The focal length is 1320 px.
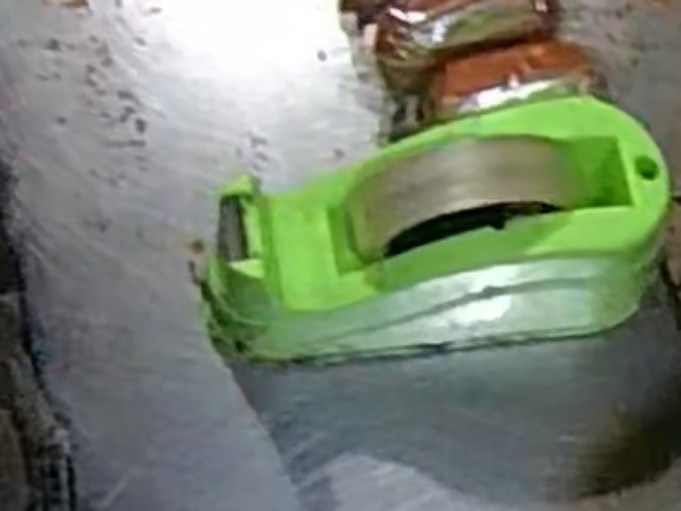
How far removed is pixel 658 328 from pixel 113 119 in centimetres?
29.6

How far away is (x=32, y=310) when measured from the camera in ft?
2.151

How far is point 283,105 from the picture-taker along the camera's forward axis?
679 millimetres

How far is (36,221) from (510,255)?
264 mm

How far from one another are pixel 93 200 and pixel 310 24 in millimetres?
143

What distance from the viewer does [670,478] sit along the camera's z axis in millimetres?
596

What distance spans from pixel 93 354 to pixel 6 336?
44mm

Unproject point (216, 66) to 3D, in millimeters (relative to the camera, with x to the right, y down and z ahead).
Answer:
(-64, -98, 692)

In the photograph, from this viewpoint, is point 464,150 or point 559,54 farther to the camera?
point 559,54

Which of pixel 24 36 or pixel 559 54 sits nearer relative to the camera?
pixel 559 54

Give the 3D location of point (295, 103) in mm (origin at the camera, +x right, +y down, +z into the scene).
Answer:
(-23, -78, 679)

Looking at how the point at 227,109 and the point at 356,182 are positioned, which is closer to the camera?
the point at 356,182

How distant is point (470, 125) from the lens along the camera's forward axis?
21.45 inches

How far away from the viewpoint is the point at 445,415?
24.50 inches

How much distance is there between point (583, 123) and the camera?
544 mm

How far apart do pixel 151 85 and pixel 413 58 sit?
16.3 centimetres

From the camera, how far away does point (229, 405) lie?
633mm

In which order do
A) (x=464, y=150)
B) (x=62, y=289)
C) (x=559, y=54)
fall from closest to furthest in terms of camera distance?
1. (x=464, y=150)
2. (x=559, y=54)
3. (x=62, y=289)

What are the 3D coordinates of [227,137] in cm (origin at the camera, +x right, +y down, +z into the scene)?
(-5.7, -6.0, 67.8)

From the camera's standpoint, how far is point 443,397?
0.625 metres

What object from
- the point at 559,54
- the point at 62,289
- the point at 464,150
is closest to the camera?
the point at 464,150

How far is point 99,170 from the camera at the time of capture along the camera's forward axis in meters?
0.681

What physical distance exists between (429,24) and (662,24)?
0.150 metres
